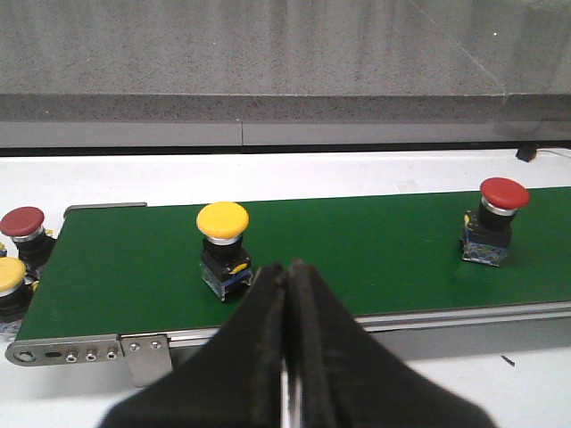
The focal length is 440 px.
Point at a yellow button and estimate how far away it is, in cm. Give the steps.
Position in the image: (220, 220)
Edges: (196, 220), (248, 220)
Size in pixels = 248 − 196 = 52 px
Physical size ≈ 3.9 cm
Depth = focal length × physical size ÷ size in pixels = 440 × 3.9 ÷ 52 = 33.0 cm
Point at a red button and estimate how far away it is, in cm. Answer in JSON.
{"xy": [504, 193], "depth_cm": 36.4}
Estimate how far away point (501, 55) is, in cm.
72.7
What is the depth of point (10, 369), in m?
0.373
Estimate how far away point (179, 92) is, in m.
0.578
